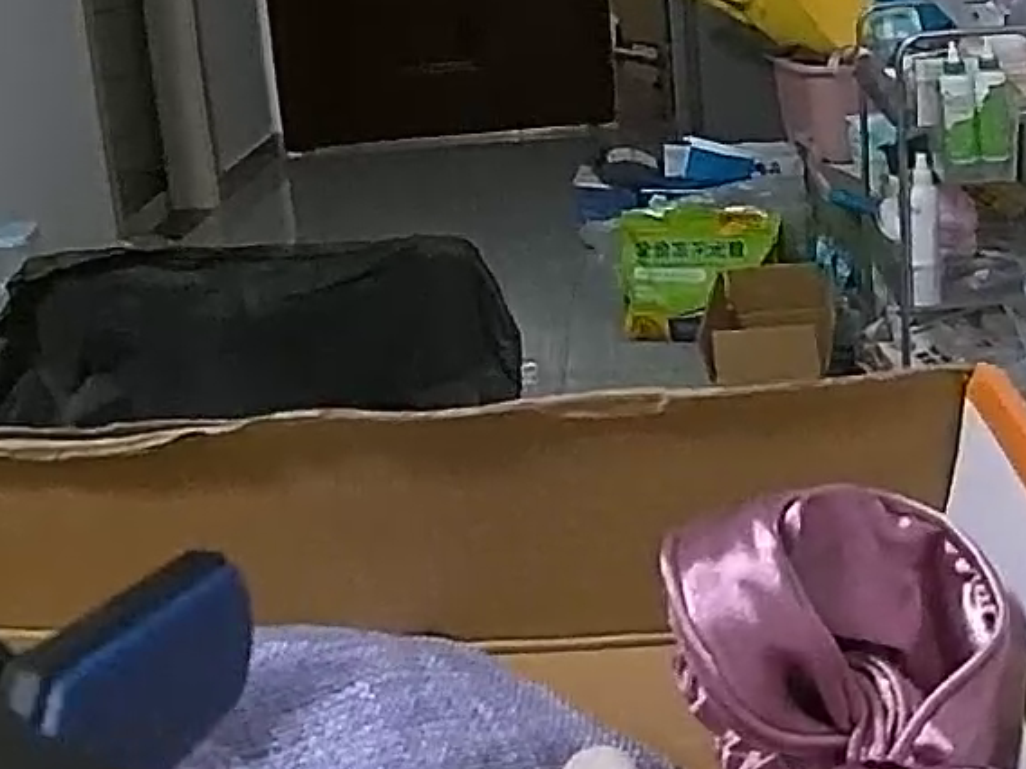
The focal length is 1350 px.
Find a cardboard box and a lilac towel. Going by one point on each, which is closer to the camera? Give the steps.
Cardboard box: pixel (774, 320), depth ≈ 205.7 cm
Lilac towel: pixel (362, 744), depth ≈ 23.5 cm
Comparison: 23.5 < 205.7
Closer to the camera: lilac towel
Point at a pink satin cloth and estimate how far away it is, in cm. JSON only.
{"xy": [853, 654], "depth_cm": 24.7}
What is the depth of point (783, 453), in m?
0.324
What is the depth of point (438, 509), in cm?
32.6
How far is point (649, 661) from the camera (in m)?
0.331
